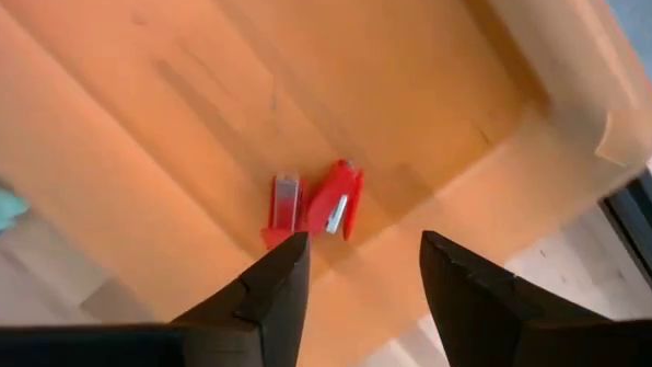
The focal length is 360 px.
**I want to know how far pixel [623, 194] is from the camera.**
Looks like 17.6 cm.

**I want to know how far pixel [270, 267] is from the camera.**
Looks like 8.0 cm.

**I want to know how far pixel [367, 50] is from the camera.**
Looks like 16.9 cm.

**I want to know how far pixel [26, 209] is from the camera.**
Looks like 19.3 cm.

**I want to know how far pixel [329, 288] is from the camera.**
Looks like 20.5 cm.

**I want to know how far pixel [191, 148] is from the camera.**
Looks like 18.3 cm.

